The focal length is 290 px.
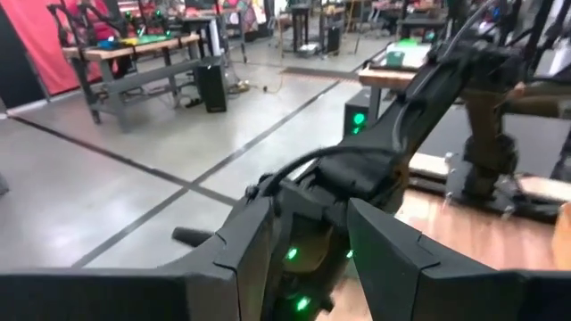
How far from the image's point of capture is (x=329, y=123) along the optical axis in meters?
3.253

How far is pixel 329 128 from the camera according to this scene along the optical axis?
3135 mm

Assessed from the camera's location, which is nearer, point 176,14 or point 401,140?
point 401,140

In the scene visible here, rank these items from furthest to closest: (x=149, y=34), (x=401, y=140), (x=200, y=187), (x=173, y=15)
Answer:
1. (x=173, y=15)
2. (x=149, y=34)
3. (x=200, y=187)
4. (x=401, y=140)

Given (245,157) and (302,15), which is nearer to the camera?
(245,157)

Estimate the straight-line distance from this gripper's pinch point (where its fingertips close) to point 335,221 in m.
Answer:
0.126

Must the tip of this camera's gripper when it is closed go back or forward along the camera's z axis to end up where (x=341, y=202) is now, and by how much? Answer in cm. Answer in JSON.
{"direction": "forward", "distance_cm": 14.0}

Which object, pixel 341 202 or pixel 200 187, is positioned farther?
pixel 200 187

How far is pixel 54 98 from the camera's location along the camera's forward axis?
436.8 cm

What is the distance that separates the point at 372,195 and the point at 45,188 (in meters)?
2.929

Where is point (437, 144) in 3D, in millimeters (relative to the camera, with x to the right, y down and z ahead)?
(735, -92, 1406)

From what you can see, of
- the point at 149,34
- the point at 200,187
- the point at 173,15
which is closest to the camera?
the point at 200,187

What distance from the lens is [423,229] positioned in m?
0.572

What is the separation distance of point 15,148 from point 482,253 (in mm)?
4084

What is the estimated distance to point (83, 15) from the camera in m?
2.960

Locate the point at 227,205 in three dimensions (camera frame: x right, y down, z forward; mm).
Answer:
(-420, 303, 2051)

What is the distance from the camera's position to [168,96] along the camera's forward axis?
167.85 inches

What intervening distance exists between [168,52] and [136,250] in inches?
116.55

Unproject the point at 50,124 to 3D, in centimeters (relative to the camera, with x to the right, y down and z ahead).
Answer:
(-296.9, -48.1, 358.3)

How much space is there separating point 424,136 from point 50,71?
5555mm

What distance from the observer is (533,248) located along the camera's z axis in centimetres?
51.8

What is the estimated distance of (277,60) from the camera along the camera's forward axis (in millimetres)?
5999

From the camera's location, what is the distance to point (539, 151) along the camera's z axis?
1.348 metres

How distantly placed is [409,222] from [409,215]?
2.3 cm

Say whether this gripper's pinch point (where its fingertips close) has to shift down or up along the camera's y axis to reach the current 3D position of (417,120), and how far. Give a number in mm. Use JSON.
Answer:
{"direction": "up", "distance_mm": 60}

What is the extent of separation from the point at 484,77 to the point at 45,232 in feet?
8.078

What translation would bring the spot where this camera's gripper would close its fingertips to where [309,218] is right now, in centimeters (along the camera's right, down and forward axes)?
(0.6, 2.2, 10.6)
